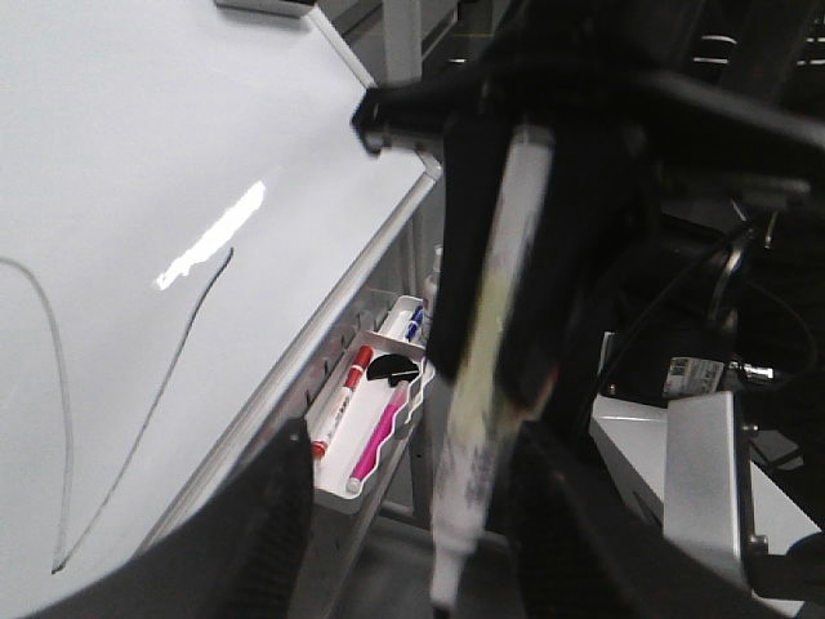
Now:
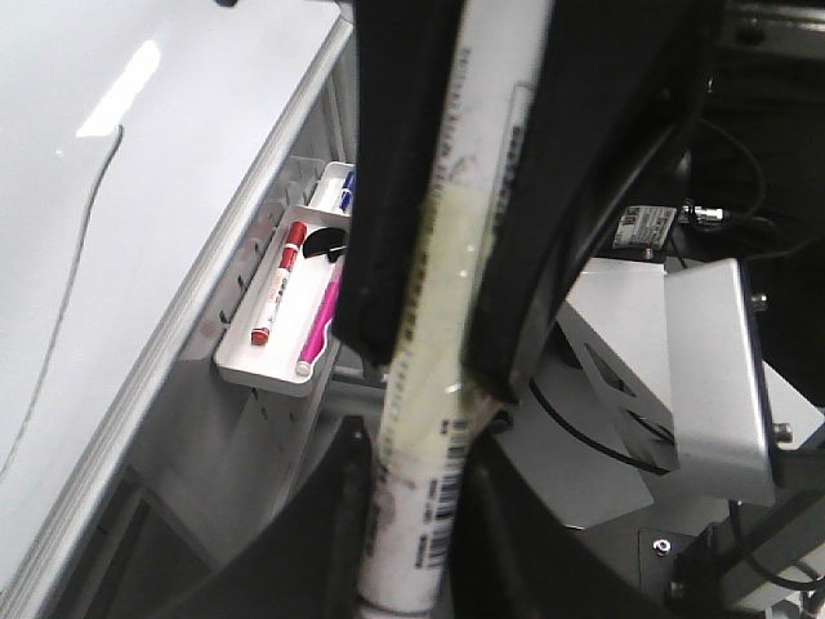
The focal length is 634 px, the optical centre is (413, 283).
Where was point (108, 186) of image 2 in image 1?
[212, 297]
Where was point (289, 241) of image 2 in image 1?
[355, 363]
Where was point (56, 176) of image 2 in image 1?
[172, 284]
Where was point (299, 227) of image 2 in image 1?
[366, 351]
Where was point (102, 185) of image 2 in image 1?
[207, 295]
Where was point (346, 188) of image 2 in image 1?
[413, 320]
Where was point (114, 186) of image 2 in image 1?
[216, 297]
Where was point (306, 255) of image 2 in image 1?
[369, 378]
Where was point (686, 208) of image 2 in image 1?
[735, 364]
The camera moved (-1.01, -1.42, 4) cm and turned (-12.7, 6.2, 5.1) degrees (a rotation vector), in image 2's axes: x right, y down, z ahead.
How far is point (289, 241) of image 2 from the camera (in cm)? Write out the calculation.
Match in image 1: (355, 363)
Lens distortion: small
With the camera's turn undone = (355, 363) rotated by (12.7, -6.2, -5.1) degrees = (286, 230)
Shift in y = 230 − 241 = -11 px
Pixels from centre = 230 − 283 = -53 px
Depth = (focal length × move down − pixels from centre × move ahead) / shift = (634 × (-1.42) − (-53) × 4) / (-11) = (-900.28 − (-212)) / (-11) = -688.28 / (-11) = 62.6 cm
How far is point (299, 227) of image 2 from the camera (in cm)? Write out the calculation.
Match in image 1: (366, 351)
Lens distortion: small
With the camera's turn undone = (366, 351) rotated by (12.7, -6.2, -5.1) degrees = (296, 217)
Shift in y = 217 − 227 = -10 px
Pixels from centre = 217 − 283 = -66 px
Depth = (focal length × move down − pixels from centre × move ahead) / shift = (634 × (-1.42) − (-66) × 4) / (-10) = (-900.28 − (-264)) / (-10) = -636.28 / (-10) = 63.6 cm
